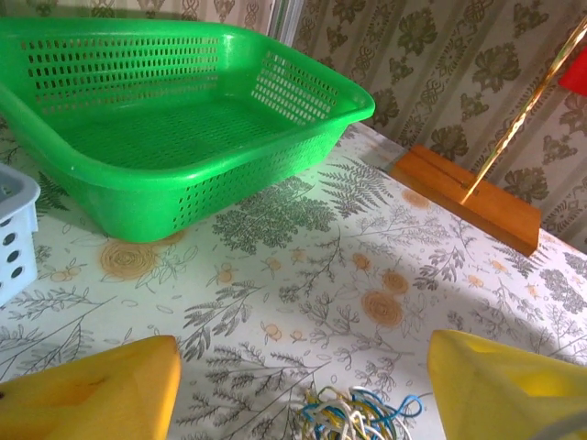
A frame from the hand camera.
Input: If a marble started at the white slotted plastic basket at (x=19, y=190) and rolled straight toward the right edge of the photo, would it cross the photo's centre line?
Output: yes
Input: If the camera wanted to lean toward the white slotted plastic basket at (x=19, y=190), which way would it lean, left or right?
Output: left
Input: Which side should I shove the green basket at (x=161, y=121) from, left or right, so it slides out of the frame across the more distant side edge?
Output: left
